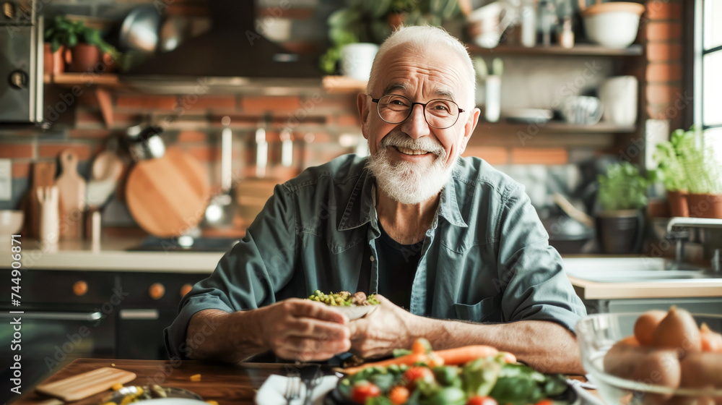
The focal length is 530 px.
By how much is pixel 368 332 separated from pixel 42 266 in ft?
6.03

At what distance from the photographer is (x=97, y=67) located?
104 inches

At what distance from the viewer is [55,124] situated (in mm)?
2744

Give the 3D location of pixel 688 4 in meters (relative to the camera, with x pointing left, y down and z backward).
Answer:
(-1.63, -0.98, -2.66)

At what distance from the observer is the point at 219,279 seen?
130 cm

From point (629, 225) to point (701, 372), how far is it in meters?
2.13

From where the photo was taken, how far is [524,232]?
4.53 ft

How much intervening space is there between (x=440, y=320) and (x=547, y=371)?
244 mm

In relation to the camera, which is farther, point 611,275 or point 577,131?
point 577,131

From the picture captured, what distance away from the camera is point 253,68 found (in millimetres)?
2471

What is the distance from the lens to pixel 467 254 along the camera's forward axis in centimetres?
140

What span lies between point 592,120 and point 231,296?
6.93 ft

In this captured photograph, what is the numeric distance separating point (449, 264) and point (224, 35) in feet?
5.61

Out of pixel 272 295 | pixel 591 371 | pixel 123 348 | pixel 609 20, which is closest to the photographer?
pixel 591 371

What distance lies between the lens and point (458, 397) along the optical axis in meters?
0.65

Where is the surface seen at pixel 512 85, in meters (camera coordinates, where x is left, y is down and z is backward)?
(-0.81, -0.63, -2.88)

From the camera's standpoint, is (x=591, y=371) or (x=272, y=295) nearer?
(x=591, y=371)

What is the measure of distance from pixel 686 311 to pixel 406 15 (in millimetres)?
2160

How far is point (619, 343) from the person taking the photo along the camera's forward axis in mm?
736

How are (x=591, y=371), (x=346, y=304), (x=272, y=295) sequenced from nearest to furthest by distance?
(x=591, y=371) < (x=346, y=304) < (x=272, y=295)

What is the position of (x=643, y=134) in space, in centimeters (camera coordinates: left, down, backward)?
(-142, -34, -270)

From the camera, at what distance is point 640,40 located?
9.00 ft

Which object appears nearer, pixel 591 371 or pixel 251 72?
pixel 591 371
